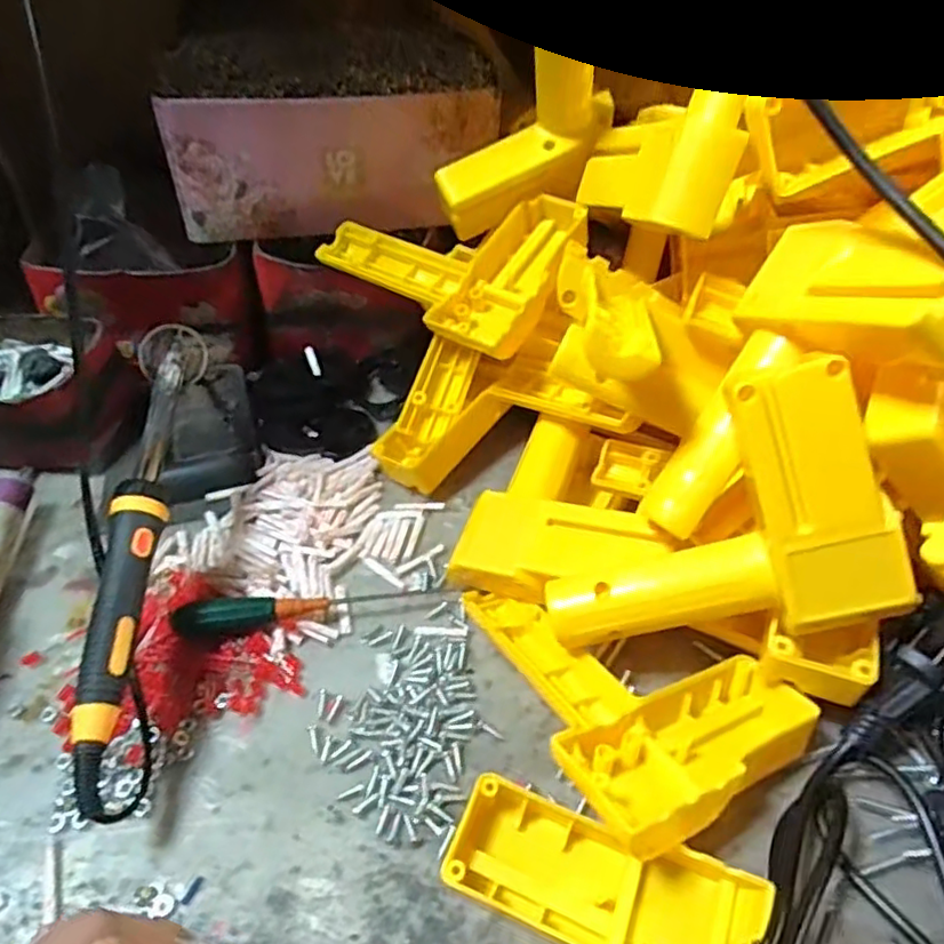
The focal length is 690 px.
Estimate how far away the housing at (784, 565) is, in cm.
28.8
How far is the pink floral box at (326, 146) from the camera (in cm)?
46.9
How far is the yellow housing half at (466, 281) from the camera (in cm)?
42.8
